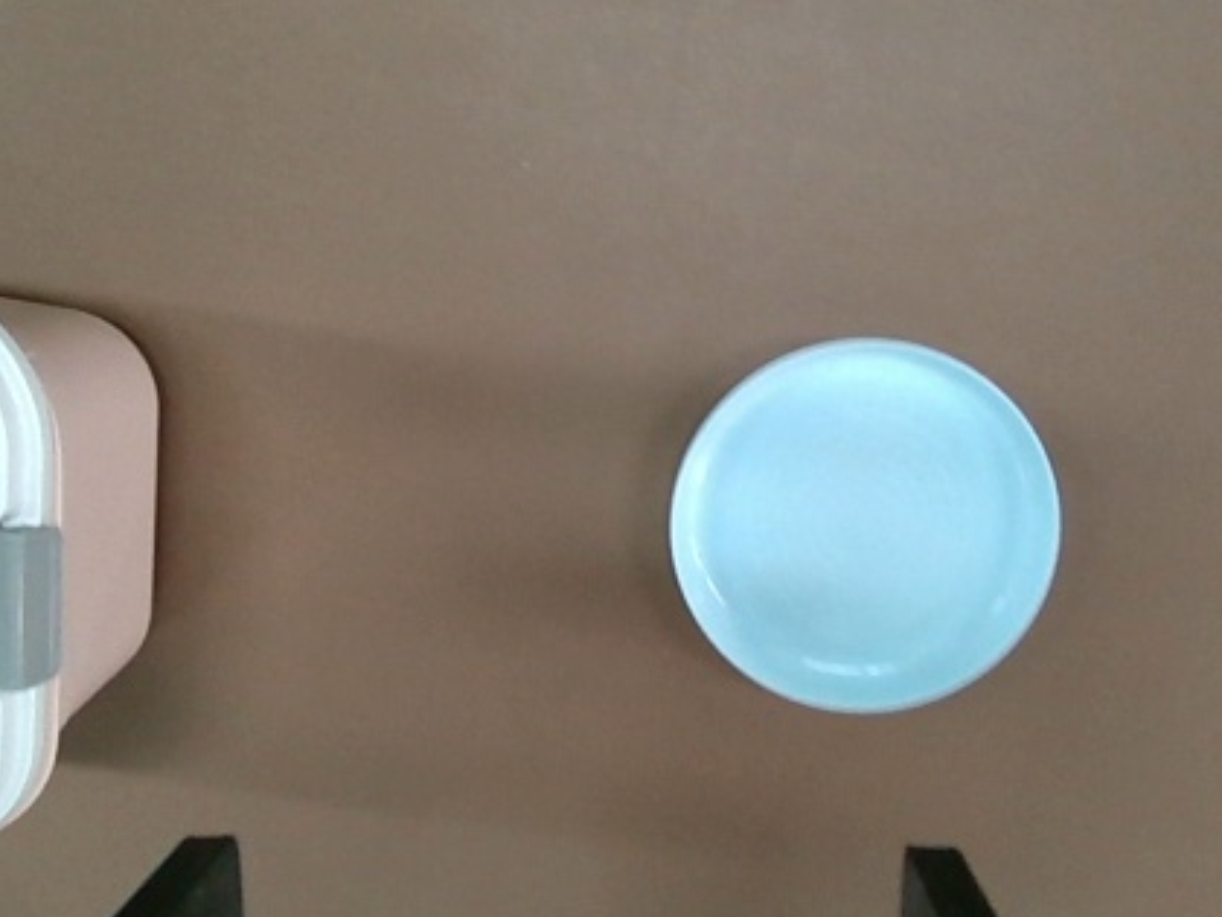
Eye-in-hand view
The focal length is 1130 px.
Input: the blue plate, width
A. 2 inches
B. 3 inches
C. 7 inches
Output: C. 7 inches
